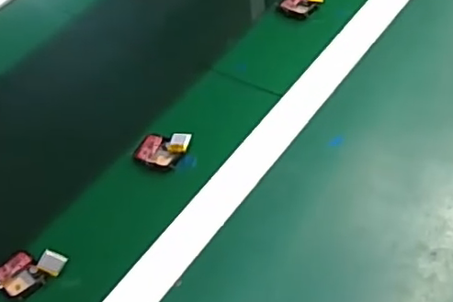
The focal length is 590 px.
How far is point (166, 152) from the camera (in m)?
0.589
